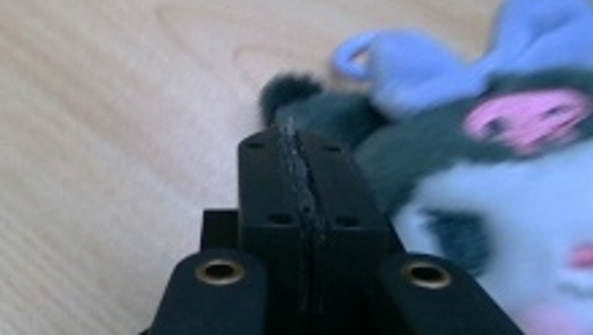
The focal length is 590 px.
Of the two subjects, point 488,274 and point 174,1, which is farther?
point 174,1

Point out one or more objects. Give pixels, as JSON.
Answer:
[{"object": "plush", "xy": [586, 187]}]

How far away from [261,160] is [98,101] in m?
0.08

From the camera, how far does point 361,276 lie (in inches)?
3.06

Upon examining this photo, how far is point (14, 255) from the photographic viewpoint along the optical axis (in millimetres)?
128

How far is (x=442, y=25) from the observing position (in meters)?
0.18

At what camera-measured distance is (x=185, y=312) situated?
6.4cm

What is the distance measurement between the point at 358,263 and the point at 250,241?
14 mm

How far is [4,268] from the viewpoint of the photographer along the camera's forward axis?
0.13m

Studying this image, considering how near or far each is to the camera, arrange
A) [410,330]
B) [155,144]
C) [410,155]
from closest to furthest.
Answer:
[410,330] → [410,155] → [155,144]

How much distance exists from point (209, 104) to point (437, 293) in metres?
0.10

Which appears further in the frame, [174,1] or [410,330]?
[174,1]

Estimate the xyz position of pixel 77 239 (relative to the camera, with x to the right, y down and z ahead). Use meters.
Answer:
(-0.050, 0.016, 0.131)

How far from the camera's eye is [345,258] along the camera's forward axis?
7.7 cm

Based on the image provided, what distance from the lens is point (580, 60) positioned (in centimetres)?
10.7

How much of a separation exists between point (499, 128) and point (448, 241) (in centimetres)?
1.8

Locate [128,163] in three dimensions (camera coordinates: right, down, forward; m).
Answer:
(-0.042, -0.001, 0.144)

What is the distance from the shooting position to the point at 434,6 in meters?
0.19
